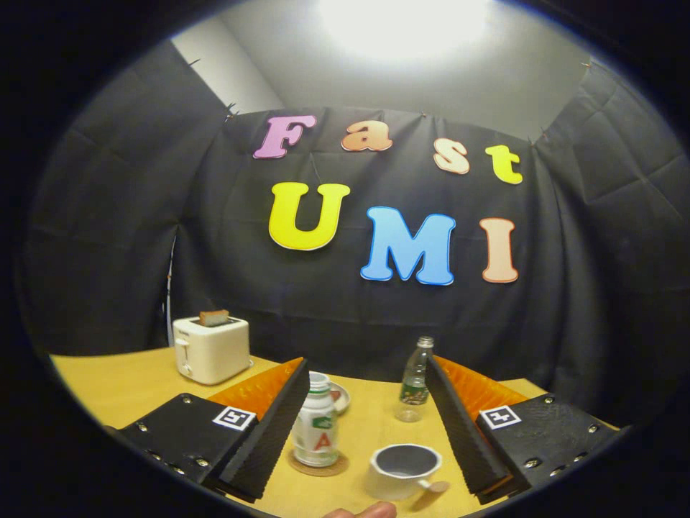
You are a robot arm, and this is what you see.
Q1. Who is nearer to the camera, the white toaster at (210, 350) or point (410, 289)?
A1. The white toaster at (210, 350)

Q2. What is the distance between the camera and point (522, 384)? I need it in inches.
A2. Approx. 17.4 inches

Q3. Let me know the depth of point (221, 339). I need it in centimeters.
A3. Approx. 46.7 centimeters

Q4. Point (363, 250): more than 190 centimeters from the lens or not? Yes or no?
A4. No

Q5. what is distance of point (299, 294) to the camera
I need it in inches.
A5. Approx. 32.4 inches

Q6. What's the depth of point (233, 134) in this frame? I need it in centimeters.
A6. Approx. 100.6 centimeters

